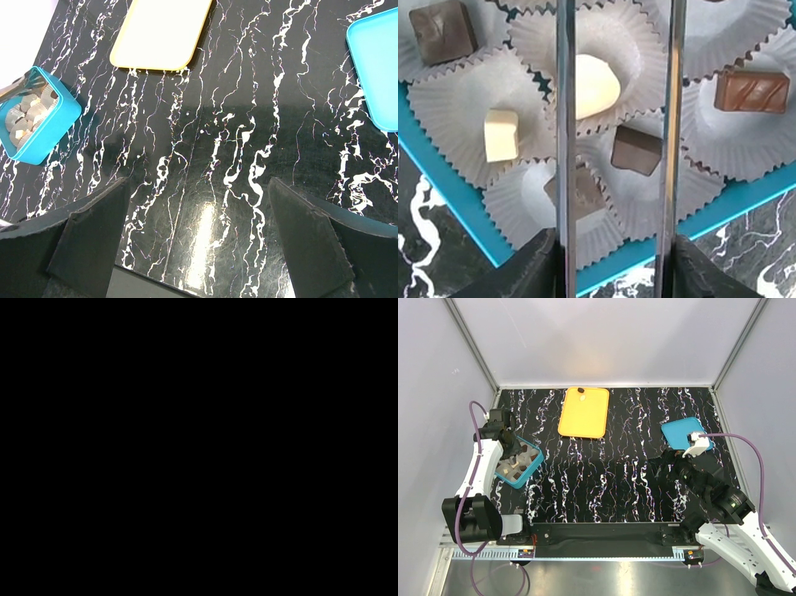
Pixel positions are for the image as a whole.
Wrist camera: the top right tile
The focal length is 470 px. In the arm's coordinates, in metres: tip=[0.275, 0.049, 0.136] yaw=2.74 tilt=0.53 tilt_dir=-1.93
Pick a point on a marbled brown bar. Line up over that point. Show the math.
Marbled brown bar: at (753, 90)
Going straight down, the gripper lands at: (623, 158)
Error right in the image ~ 0.065 m
Error up in the image ~ 0.035 m
Image right, in the arm's axes = (cos(yaw), sin(yaw)) = (cos(2.74), sin(2.74)) = (-0.920, 0.391)
Image up, in the arm's axes = (-sin(yaw), cos(yaw)) = (-0.391, -0.920)
Move = error right * image right + error up * image up = 0.065 * (-0.920, 0.391) + 0.035 * (-0.391, -0.920) = (-0.073, -0.007) m
New position = tip + move = (0.275, 0.049) + (-0.073, -0.007) = (0.202, 0.042) m
Length of the move = sqrt((-0.073)**2 + (-0.007)**2) = 0.073 m
Lined up before the move (within 0.02 m)? 0.073 >= 0.02, so no
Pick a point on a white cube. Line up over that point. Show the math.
White cube: at (501, 135)
Going straight down, the gripper lands at: (623, 158)
Error right in the image ~ -0.060 m
Error up in the image ~ 0.014 m
Image right, in the arm's axes = (cos(yaw), sin(yaw)) = (cos(2.74), sin(2.74)) = (-0.920, 0.391)
Image up, in the arm's axes = (-sin(yaw), cos(yaw)) = (-0.391, -0.920)
Move = error right * image right + error up * image up = -0.060 * (-0.920, 0.391) + 0.014 * (-0.391, -0.920) = (0.050, -0.036) m
New position = tip + move = (0.275, 0.049) + (0.050, -0.036) = (0.325, 0.013) m
Length of the move = sqrt(0.050**2 + (-0.036)**2) = 0.062 m
Lined up before the move (within 0.02 m)? 0.062 >= 0.02, so no
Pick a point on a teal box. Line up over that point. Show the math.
Teal box: at (765, 185)
Going straight down, the gripper lands at: (623, 158)
Error right in the image ~ 0.070 m
Error up in the image ~ -0.008 m
Image right, in the arm's axes = (cos(yaw), sin(yaw)) = (cos(2.74), sin(2.74)) = (-0.920, 0.391)
Image up, in the arm's axes = (-sin(yaw), cos(yaw)) = (-0.391, -0.920)
Move = error right * image right + error up * image up = 0.070 * (-0.920, 0.391) + (-0.008) * (-0.391, -0.920) = (-0.061, 0.035) m
New position = tip + move = (0.275, 0.049) + (-0.061, 0.035) = (0.214, 0.084) m
Length of the move = sqrt((-0.061)**2 + 0.035**2) = 0.070 m
Lined up before the move (within 0.02 m)? 0.070 >= 0.02, so no
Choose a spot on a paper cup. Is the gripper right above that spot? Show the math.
Paper cup: at (741, 149)
Going straight down, the gripper lands at: (623, 158)
Error right in the image ~ 0.063 m
Error up in the image ~ 0.003 m
Image right, in the arm's axes = (cos(yaw), sin(yaw)) = (cos(2.74), sin(2.74)) = (-0.920, 0.391)
Image up, in the arm's axes = (-sin(yaw), cos(yaw)) = (-0.391, -0.920)
Move = error right * image right + error up * image up = 0.063 * (-0.920, 0.391) + 0.003 * (-0.391, -0.920) = (-0.059, 0.022) m
New position = tip + move = (0.275, 0.049) + (-0.059, 0.022) = (0.216, 0.071) m
Length of the move = sqrt((-0.059)**2 + 0.022**2) = 0.063 m
Lined up (within 0.02 m)? 0.063 >= 0.02, so no
